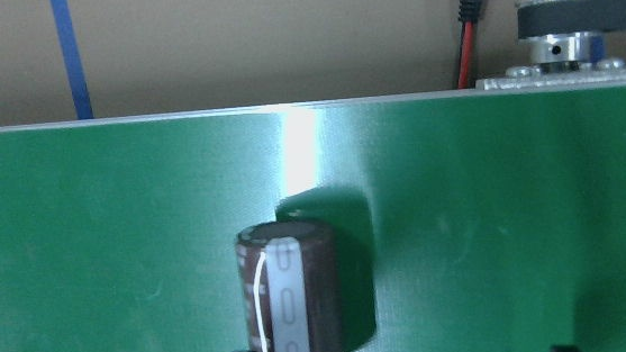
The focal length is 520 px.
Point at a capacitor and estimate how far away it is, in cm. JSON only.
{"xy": [288, 271], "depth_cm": 15.3}
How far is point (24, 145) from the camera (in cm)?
20.1
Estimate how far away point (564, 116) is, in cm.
14.5
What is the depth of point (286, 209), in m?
0.176
